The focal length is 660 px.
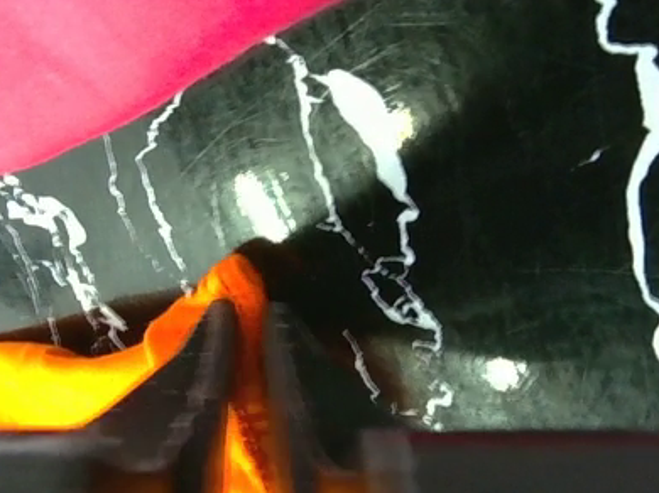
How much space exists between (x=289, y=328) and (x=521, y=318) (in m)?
0.04

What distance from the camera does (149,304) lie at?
0.18 metres

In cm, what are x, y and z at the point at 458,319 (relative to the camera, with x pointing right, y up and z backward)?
(2.4, -1.4, -13.1)

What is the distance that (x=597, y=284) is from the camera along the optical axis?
0.375 ft

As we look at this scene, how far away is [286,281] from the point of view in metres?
0.15

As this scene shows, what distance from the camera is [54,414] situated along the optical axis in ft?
0.67

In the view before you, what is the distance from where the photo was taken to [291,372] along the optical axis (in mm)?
100

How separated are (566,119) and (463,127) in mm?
16

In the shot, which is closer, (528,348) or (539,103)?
(539,103)

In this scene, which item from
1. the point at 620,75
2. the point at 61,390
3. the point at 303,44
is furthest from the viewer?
the point at 61,390

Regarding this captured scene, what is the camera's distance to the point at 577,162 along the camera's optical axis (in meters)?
0.11

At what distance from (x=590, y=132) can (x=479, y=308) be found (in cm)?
3.9

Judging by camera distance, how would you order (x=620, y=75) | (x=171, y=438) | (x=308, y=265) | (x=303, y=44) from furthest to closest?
1. (x=308, y=265)
2. (x=303, y=44)
3. (x=620, y=75)
4. (x=171, y=438)

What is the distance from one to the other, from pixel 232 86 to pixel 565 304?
2.89 inches

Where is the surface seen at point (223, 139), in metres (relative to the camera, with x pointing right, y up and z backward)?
(-0.022, 0.022, -0.136)

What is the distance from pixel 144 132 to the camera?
0.15 metres

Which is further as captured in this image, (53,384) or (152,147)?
(53,384)

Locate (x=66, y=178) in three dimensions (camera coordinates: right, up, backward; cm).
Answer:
(-6.9, 1.8, -16.7)

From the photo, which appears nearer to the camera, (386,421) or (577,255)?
(386,421)

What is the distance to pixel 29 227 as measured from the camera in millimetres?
187

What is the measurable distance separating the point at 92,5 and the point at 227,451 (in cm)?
8.8

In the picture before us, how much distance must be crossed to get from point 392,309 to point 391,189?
27 millimetres

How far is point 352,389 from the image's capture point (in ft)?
0.31
